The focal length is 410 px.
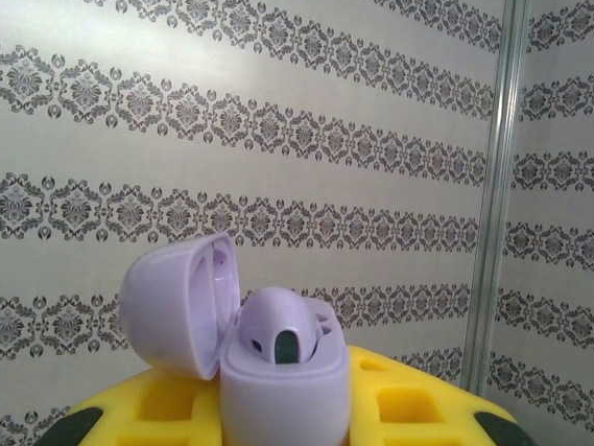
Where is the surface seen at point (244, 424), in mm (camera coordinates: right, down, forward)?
(-7, 29, 59)

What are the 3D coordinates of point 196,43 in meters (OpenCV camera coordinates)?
(-0.129, -0.231, 0.519)

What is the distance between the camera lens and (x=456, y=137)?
80.0cm

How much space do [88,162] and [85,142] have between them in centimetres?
2.3

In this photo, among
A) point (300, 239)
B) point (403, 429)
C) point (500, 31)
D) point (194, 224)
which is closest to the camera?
point (403, 429)

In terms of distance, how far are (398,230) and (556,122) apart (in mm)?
361

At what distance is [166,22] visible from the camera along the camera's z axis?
0.50 metres

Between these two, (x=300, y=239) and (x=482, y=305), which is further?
(x=482, y=305)

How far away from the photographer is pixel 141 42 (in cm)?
48.3

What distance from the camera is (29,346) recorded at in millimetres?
450

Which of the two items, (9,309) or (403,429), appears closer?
(403,429)

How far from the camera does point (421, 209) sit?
30.17 inches

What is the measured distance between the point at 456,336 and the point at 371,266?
0.959 ft

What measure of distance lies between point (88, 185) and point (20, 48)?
6.20 inches

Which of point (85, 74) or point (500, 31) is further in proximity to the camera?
point (500, 31)

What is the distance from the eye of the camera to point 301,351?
0.202 feet

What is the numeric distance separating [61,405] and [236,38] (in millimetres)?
509

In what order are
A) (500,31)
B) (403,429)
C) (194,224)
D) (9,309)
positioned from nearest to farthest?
(403,429)
(9,309)
(194,224)
(500,31)

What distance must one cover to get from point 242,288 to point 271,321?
0.54 metres

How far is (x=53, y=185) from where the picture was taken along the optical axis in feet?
1.47

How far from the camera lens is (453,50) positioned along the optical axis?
77.4 cm

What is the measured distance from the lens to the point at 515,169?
32.57 inches

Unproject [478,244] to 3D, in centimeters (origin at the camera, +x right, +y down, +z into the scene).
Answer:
(37.7, 4.5, 86.2)
